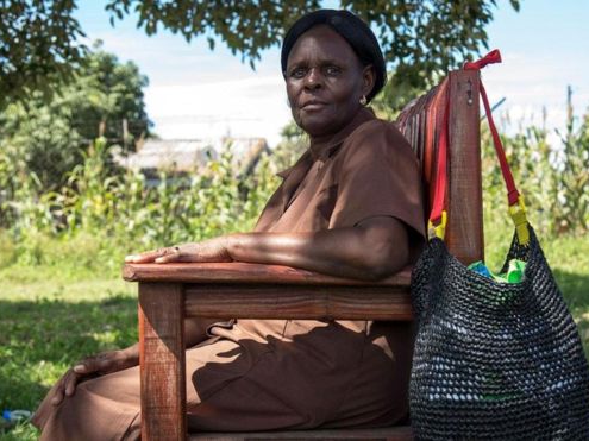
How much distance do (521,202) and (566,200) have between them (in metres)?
9.59

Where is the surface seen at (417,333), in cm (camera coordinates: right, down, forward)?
(26, 24, 195)

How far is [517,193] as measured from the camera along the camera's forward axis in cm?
213

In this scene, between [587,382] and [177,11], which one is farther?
[177,11]

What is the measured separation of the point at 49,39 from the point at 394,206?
18.0 ft

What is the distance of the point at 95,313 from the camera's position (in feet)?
25.0

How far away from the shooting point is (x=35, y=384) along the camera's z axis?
4.87 m

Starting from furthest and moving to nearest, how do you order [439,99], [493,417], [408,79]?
[408,79]
[439,99]
[493,417]

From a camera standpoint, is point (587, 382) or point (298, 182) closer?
point (587, 382)

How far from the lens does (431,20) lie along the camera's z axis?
20.8ft

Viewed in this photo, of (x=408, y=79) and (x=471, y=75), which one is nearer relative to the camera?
(x=471, y=75)

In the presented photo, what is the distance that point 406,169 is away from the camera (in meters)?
2.14

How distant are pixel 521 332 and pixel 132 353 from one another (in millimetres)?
1039

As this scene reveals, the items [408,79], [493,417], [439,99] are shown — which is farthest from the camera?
[408,79]

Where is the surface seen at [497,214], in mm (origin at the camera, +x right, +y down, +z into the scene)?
(2521, -74, 11511)

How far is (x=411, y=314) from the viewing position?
2.02m

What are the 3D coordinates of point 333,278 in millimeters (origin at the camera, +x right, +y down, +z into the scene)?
(83, 123, 1959)

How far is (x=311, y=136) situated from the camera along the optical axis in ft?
8.02

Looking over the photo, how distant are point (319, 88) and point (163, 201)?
8872mm

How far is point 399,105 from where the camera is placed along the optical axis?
26.9 ft

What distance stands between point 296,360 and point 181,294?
1.08ft

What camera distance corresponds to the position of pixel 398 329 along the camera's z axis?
2196 mm

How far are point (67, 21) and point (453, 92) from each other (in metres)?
5.44
